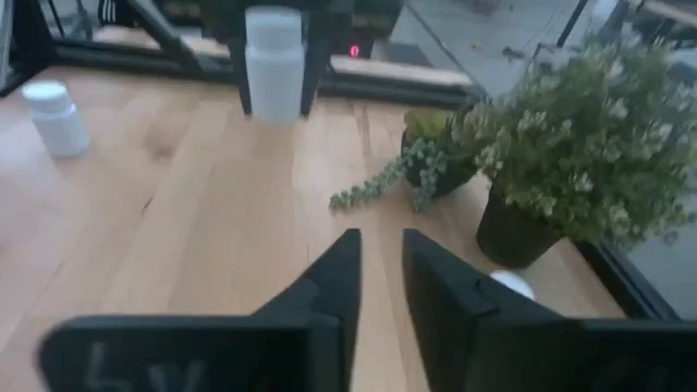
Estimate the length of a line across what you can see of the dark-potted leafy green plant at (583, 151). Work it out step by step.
Physical size: about 13.1 cm
Endpoints: (565, 63), (601, 240)
Apparent size = sqrt((601 - 565)^2 + (240 - 63)^2) = 181 px
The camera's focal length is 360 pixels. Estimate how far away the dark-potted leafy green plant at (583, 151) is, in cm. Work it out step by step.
Distance from the camera = focal length * physical size / apparent size = 360 * 13.1 / 181 = 26.1 cm
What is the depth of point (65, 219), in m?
0.327
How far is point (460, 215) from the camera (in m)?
0.424
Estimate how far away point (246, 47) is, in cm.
23.9
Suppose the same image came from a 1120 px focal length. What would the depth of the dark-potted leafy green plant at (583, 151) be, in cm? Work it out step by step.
Distance from the camera = focal length * physical size / apparent size = 1120 * 13.1 / 181 = 81.1 cm
